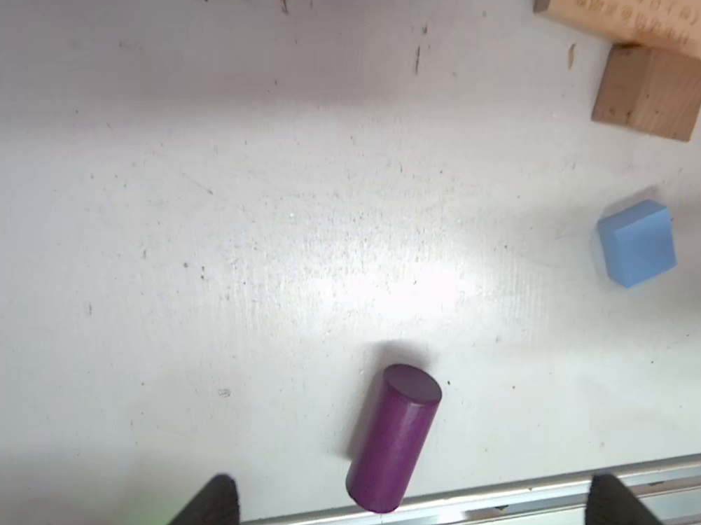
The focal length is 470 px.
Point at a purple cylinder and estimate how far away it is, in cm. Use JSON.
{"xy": [411, 393], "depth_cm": 21.8}
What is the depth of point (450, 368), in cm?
24.0
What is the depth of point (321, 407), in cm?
23.3
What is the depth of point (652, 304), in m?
0.250
